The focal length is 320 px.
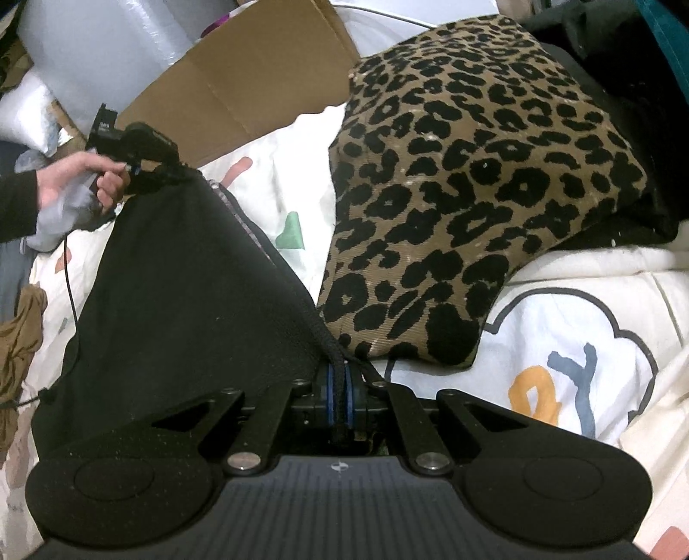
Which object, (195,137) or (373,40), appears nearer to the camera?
(373,40)

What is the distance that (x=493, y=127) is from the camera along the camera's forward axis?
0.160 meters

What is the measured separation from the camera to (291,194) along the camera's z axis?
0.284 m

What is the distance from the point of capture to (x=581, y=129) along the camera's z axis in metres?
0.135

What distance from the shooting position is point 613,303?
119mm

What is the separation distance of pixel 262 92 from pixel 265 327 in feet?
1.352

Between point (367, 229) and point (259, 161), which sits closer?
point (367, 229)

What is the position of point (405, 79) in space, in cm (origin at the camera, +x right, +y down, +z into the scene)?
(4.8, -15.8, 19.6)

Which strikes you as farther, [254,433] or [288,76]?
[288,76]

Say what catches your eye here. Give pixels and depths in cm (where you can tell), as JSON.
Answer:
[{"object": "black garment", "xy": [185, 293]}, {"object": "white printed bedspread", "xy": [573, 328], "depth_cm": 12.3}, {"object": "leopard-print cushion", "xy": [470, 190], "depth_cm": 16.1}, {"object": "thin black cable", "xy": [68, 284]}]

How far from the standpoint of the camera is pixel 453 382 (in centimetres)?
13.8

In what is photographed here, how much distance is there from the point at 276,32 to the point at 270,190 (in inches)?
9.36

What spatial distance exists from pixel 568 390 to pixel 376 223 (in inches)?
5.60

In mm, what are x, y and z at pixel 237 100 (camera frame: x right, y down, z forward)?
(-169, -316, 440)

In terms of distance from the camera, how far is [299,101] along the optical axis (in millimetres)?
421

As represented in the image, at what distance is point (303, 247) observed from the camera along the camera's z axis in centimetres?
23.7

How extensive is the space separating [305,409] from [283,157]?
0.304m

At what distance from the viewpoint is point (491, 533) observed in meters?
0.036
